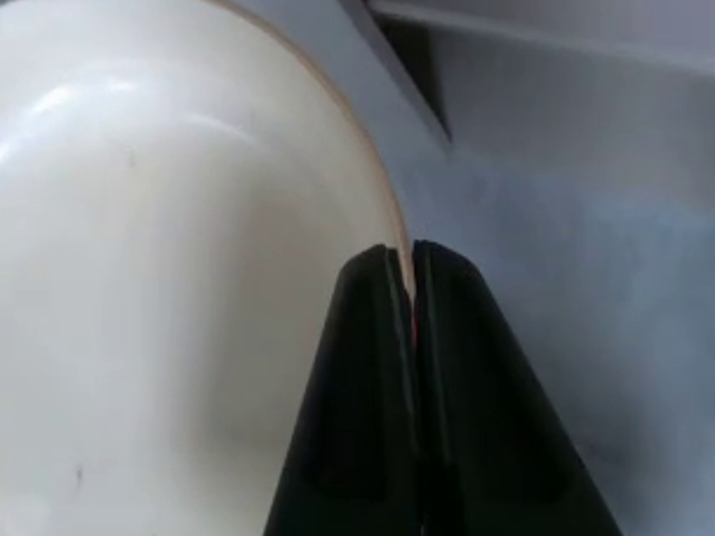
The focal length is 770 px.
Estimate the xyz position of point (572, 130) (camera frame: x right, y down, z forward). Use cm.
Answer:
(21.0, -13.5, 75.9)

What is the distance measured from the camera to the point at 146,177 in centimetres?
18.2

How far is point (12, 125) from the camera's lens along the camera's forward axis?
7.47 inches

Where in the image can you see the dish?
(48, 313)

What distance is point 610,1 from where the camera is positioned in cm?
47.6

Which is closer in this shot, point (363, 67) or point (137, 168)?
point (137, 168)

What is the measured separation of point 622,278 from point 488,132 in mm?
219

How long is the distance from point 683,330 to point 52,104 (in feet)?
2.46

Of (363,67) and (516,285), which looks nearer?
(363,67)

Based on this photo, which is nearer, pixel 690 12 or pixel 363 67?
pixel 690 12

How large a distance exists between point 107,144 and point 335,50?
1.332ft

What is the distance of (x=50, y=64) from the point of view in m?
0.18

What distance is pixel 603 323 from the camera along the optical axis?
2.732 feet

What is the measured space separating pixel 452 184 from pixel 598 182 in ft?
0.69

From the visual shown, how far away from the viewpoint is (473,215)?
0.90 metres

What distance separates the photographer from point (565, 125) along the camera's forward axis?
0.76 metres

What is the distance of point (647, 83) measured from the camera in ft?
2.42

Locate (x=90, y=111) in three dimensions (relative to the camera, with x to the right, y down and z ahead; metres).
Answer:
(-0.065, -0.038, 0.187)
